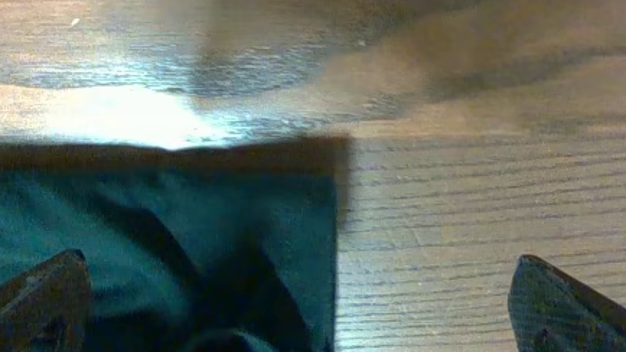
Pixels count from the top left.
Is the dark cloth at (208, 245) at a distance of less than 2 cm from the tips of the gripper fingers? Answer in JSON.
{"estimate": false}
